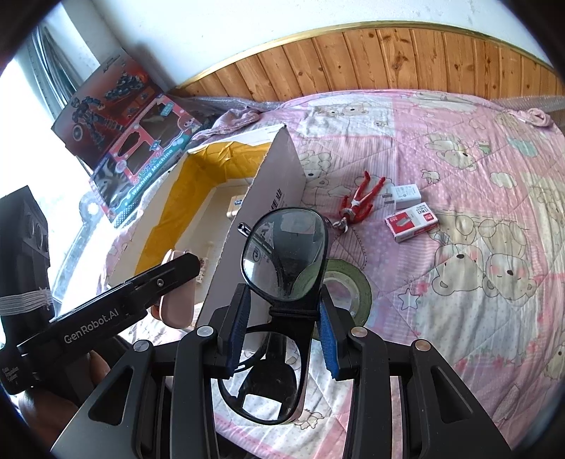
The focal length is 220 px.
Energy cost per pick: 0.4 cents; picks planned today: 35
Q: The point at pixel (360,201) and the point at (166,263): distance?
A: The straight-line distance between the point at pixel (360,201) and the point at (166,263) is 26.8 cm.
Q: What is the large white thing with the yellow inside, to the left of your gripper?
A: An open box
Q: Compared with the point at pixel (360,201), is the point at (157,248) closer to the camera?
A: Nope.
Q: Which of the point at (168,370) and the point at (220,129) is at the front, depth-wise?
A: Between the point at (168,370) and the point at (220,129), the one more in the foreground is the point at (168,370).
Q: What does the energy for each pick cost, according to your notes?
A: 0.4 cents
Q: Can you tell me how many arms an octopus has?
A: An octopus has eight arms.
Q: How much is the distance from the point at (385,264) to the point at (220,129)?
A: From the point at (385,264) to the point at (220,129) it is 61.8 cm.
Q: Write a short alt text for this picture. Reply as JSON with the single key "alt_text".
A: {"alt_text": "Robot gripper above a patterned pink bedsheet with an open box and assorted small items"}
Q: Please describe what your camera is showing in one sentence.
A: A black gripper reaches over a bed with a pink, cartoon-patterned sheet, where an open box with a yellow lining, some small boxes, a red item and a green ring-shaped object are lying near a wooden headboard.
